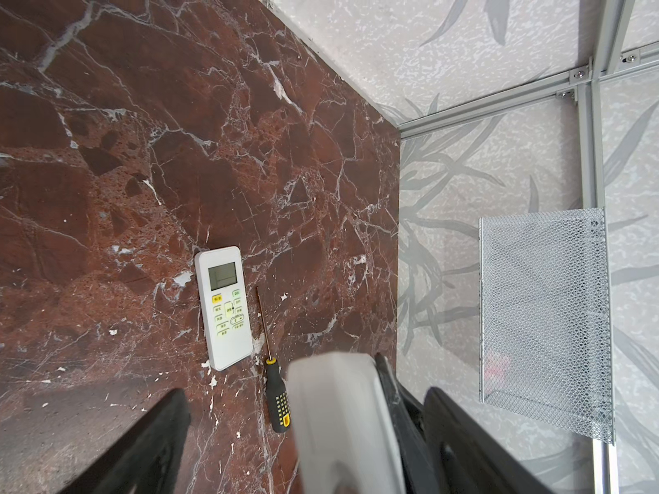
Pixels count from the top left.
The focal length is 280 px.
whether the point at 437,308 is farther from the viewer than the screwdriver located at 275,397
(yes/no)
Yes
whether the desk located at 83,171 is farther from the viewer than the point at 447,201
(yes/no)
No
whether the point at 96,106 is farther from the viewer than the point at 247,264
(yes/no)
No
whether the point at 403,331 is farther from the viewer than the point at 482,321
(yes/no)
Yes
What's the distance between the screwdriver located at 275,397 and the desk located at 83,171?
331mm
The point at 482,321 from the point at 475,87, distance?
477mm
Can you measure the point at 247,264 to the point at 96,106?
218mm
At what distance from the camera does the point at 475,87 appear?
648mm
